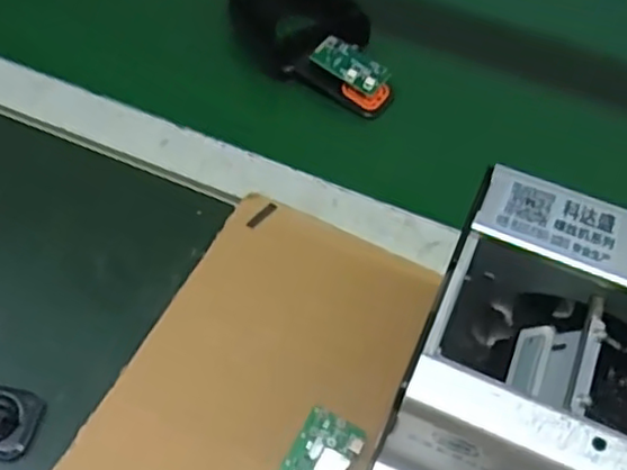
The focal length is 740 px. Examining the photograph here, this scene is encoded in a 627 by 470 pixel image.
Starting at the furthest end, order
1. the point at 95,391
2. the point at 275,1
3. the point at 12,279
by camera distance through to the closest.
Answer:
1. the point at 275,1
2. the point at 12,279
3. the point at 95,391

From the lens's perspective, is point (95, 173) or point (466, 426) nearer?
point (466, 426)

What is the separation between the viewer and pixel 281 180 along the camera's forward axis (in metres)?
0.50

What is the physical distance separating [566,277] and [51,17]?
0.57 meters

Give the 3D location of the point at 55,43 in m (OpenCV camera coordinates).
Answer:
(-0.253, -0.188, 0.721)

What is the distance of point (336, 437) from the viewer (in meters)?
0.40

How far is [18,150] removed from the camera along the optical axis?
51.9 cm

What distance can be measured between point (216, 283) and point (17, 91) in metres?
0.23

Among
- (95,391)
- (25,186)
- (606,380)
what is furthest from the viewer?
(25,186)

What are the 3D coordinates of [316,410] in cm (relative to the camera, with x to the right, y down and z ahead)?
(0.2, 9.6, 40.4)

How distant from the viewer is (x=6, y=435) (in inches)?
15.50

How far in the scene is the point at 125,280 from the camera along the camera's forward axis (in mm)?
459

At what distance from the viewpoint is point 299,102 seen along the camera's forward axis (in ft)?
2.76

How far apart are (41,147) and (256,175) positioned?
0.16 metres

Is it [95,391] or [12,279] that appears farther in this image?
[12,279]

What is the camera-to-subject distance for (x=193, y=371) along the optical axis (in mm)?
420

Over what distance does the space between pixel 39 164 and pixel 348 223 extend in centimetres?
22.1

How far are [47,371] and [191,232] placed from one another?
0.12 m

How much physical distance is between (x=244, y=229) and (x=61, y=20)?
1.222 feet

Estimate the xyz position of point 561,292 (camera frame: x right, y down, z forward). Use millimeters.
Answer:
(109, 26, 330)

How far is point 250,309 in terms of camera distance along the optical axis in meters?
0.45

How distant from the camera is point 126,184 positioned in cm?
50.3

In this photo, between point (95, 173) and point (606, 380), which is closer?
point (606, 380)
